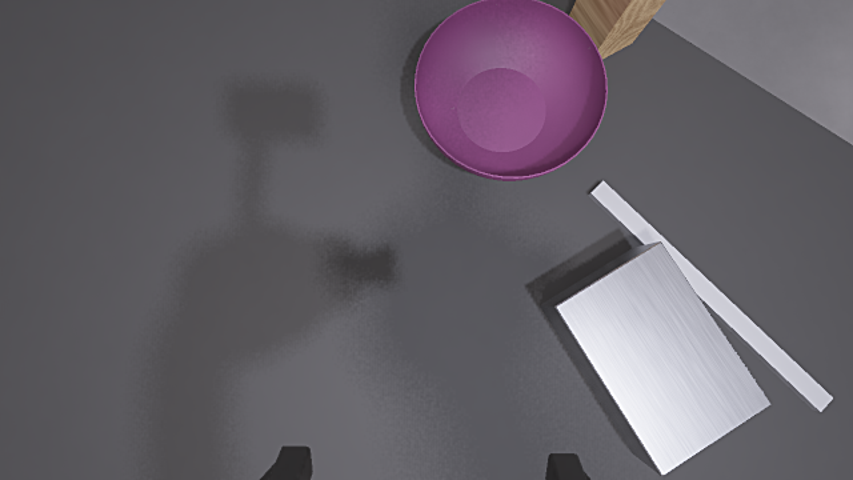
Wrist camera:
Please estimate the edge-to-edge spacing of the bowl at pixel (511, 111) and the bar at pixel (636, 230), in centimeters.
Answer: 4
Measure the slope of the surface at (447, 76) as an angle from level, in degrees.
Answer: 36
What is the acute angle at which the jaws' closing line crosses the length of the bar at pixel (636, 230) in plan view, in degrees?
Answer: 45
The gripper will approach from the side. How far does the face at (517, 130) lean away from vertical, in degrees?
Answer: 90
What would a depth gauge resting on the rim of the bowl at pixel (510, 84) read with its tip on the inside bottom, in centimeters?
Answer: 4
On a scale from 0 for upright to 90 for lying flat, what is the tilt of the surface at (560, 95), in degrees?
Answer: 57
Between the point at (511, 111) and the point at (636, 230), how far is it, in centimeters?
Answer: 13
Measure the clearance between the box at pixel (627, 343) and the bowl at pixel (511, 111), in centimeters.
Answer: 8
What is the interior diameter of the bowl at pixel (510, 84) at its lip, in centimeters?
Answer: 13
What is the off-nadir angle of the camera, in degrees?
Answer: 8
